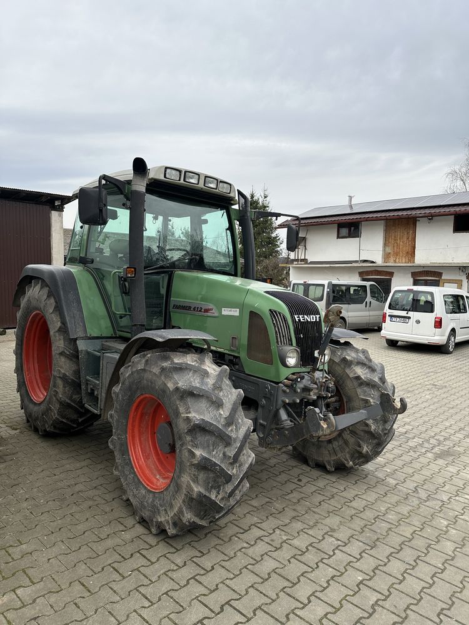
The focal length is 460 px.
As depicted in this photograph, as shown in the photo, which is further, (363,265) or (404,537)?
(363,265)

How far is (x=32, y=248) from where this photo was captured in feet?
40.0

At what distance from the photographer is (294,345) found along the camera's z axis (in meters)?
3.37

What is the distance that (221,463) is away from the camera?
8.85 feet

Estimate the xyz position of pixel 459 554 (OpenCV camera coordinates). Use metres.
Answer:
(1.51, 1.62, 3.04)

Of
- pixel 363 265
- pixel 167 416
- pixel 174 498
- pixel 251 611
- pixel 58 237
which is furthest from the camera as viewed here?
pixel 363 265

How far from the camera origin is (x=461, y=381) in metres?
8.69

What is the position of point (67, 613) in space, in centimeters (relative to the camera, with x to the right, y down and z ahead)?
(-85, 154, 233)

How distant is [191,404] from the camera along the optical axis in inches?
109

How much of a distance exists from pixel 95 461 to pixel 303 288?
1201 centimetres

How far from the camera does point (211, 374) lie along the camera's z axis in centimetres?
292

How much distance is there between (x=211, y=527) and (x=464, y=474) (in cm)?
268

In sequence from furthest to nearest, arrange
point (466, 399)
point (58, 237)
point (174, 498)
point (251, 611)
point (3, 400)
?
point (58, 237), point (466, 399), point (3, 400), point (174, 498), point (251, 611)

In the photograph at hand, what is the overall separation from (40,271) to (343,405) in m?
3.24

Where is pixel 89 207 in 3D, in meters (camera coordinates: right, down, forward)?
(-1.08, -0.78, 3.38)

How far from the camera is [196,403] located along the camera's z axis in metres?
2.78

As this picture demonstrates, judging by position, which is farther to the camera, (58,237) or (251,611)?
(58,237)

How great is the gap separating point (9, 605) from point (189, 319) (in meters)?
2.23

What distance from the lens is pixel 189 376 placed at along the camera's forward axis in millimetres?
2889

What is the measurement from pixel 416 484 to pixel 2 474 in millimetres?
3651

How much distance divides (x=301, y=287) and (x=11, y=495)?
42.2 ft

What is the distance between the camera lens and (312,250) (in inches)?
930

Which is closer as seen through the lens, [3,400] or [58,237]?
[3,400]
